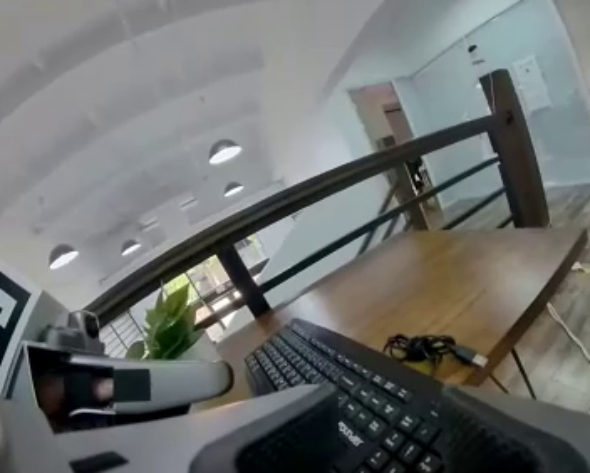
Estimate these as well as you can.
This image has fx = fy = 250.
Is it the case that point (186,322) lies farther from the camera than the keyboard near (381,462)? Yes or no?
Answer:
Yes
